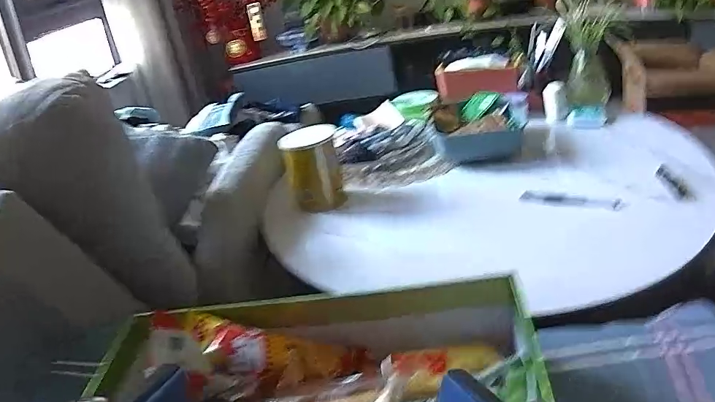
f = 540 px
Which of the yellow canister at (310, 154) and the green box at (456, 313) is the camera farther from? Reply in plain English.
Of the pair the yellow canister at (310, 154) and the green box at (456, 313), the one farther out is the yellow canister.
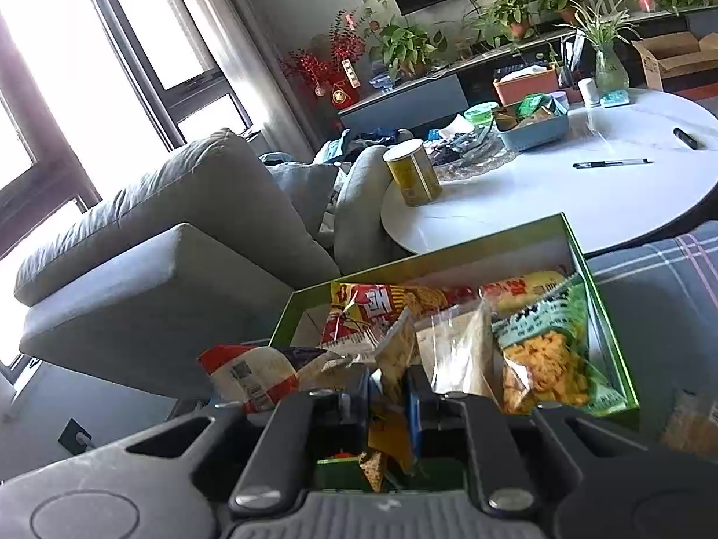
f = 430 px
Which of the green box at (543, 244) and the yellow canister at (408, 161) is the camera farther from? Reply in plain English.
Of the pair the green box at (543, 244) and the yellow canister at (408, 161), the one farther out is the yellow canister.
